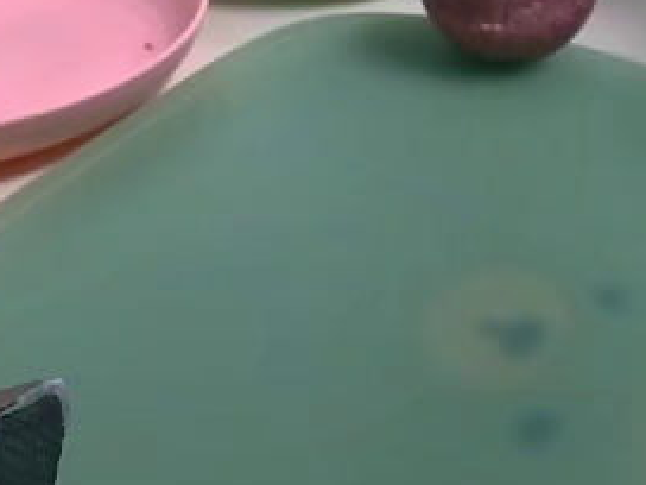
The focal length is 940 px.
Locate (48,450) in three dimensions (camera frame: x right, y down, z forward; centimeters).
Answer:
(-2.8, 2.2, 9.4)

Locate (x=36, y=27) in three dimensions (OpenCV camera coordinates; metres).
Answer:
(-0.116, -0.086, 0.384)

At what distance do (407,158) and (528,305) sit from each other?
81 mm

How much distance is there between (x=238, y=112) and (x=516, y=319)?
0.447 ft

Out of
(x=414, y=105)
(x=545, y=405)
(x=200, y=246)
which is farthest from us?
(x=414, y=105)

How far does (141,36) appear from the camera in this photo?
1.210 ft

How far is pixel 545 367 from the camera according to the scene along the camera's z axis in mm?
240

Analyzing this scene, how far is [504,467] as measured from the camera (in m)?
0.21

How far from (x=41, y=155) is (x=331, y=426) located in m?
0.15

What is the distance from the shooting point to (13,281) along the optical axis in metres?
0.27

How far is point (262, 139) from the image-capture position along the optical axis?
327 millimetres

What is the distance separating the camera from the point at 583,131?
33.1cm

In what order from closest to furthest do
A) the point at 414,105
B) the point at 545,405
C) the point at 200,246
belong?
the point at 545,405 → the point at 200,246 → the point at 414,105

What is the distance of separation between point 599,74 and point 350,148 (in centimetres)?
10.7

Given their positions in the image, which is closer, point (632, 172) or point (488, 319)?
point (488, 319)

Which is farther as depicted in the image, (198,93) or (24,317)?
(198,93)

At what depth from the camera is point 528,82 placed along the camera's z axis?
0.36 m

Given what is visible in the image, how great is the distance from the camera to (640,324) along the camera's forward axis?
253mm

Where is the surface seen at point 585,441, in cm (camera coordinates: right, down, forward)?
(6.3, 4.8, 22.0)

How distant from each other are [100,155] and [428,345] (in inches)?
5.45

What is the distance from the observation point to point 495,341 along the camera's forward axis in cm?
24.8

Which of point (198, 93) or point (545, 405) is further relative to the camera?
point (198, 93)

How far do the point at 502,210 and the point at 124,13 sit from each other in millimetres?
181
